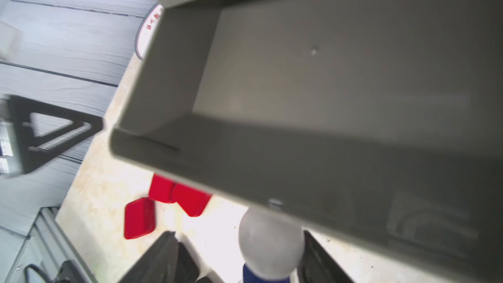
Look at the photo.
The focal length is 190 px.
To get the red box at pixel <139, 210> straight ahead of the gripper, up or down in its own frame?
Move down.

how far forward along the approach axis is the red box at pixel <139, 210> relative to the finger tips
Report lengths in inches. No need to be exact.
Close to 7 inches.

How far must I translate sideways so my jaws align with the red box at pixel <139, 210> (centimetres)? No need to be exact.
Roughly 17 centimetres to the left.

